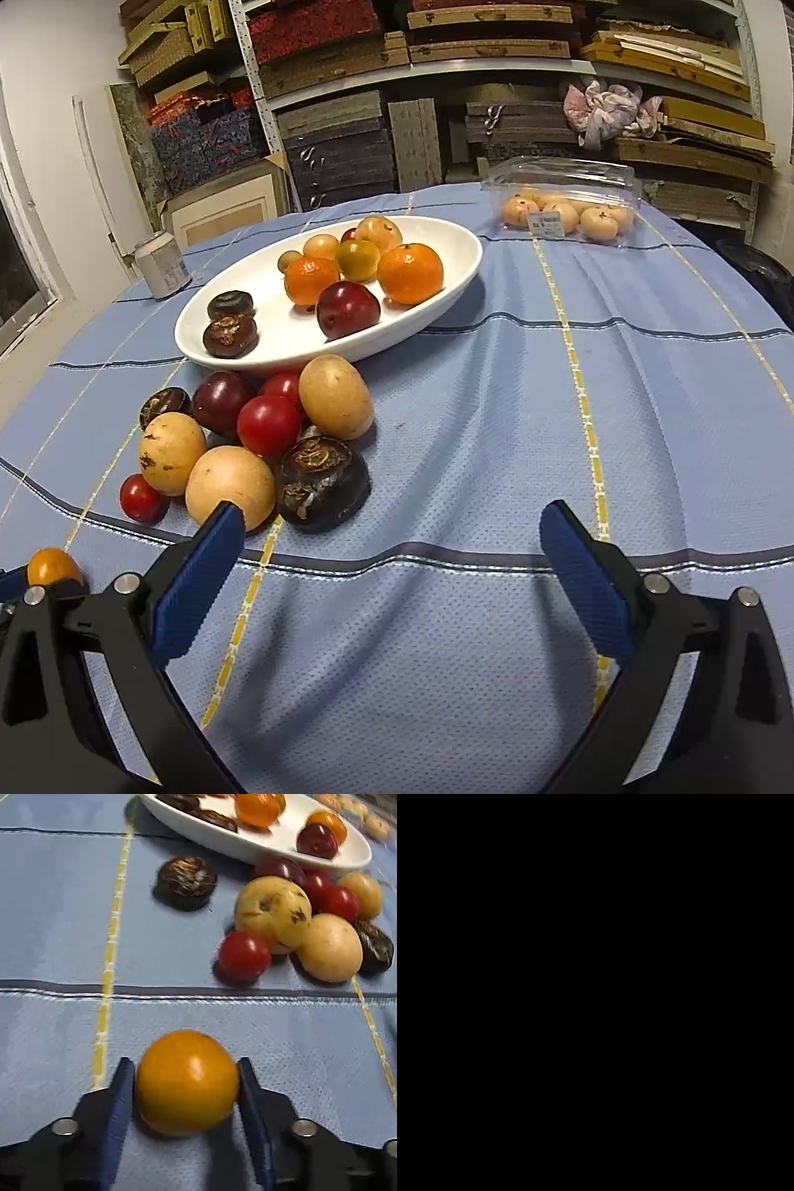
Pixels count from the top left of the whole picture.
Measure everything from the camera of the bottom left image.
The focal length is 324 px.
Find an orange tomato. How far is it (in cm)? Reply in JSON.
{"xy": [187, 1081], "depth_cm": 9.5}
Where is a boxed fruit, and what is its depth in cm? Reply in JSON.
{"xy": [353, 811], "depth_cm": 42.6}
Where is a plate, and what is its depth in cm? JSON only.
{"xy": [164, 808], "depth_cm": 22.3}
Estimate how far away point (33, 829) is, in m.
0.243
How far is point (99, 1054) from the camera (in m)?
0.135
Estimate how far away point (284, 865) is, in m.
0.199
